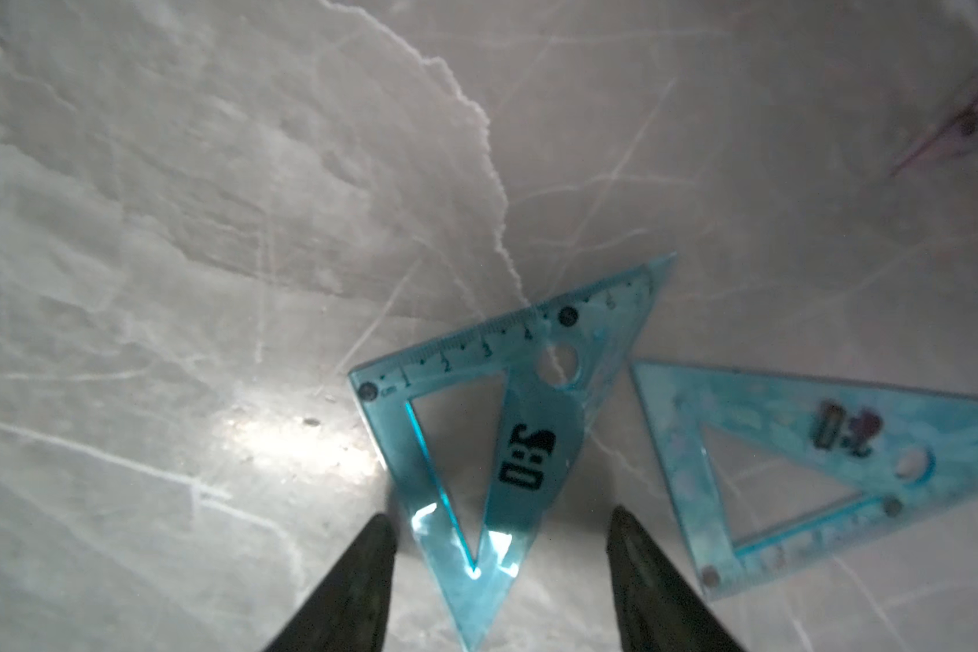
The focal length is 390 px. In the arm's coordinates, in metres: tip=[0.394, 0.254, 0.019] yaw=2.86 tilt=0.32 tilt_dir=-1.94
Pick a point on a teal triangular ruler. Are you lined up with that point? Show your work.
Teal triangular ruler: at (594, 319)
Where the gripper would land: (492, 524)
Offset right in the picture ≈ 0.024 m
Offset up in the picture ≈ 0.050 m
Picture right, in the arm's axes = (cos(yaw), sin(yaw)) = (cos(2.86), sin(2.86)) = (-0.961, 0.278)
Picture up, in the arm's axes = (-sin(yaw), cos(yaw)) = (-0.278, -0.961)
Move = offset right × picture right + offset up × picture up = 0.024 × (-0.961, 0.278) + 0.050 × (-0.278, -0.961) = (-0.037, -0.041) m
New position = tip + move = (0.394, 0.254) + (-0.037, -0.041) = (0.357, 0.213) m
Length of the move = √((-0.037)² + (-0.041)²) = 0.055 m
Lined up (within 0.02 m)? 0.055 ≥ 0.02, so no
